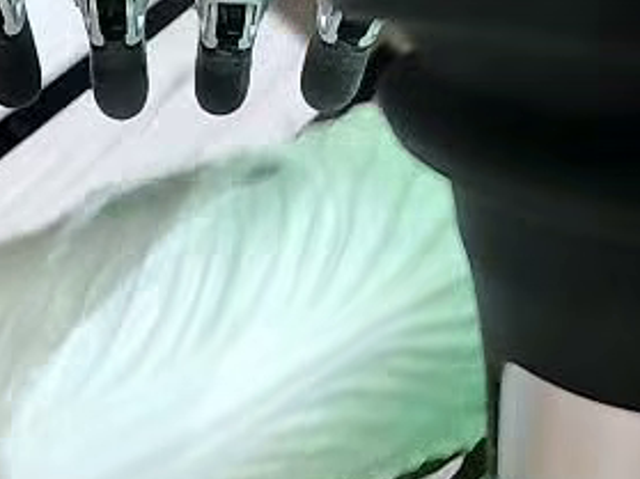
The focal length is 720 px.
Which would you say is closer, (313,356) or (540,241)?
(540,241)

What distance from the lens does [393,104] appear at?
7.0 cm

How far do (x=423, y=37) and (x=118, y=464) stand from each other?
0.403 ft

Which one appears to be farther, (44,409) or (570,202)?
(44,409)

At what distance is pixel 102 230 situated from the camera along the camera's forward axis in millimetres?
164

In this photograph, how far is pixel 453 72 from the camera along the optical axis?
62 millimetres

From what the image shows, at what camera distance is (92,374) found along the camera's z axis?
0.502 feet

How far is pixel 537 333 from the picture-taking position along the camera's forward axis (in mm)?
72

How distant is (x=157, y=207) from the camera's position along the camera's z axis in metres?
0.17

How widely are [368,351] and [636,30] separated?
13.9 cm

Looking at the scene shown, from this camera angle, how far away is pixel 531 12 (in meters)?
0.05

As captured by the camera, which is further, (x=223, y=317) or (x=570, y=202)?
(x=223, y=317)

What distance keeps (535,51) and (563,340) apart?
0.03 meters

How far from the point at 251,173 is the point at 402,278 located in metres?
0.05

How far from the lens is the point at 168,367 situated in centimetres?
16.1

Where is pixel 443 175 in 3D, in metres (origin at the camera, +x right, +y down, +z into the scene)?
(0.011, -0.006, 0.069)

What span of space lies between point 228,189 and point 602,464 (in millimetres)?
118

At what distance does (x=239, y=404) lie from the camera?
16.7 centimetres

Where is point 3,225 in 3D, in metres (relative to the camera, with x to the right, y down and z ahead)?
(-0.105, -0.005, 0.224)

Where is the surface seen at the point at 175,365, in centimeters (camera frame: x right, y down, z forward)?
(-3.3, 2.9, 16.2)

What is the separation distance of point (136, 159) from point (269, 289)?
10.7 centimetres
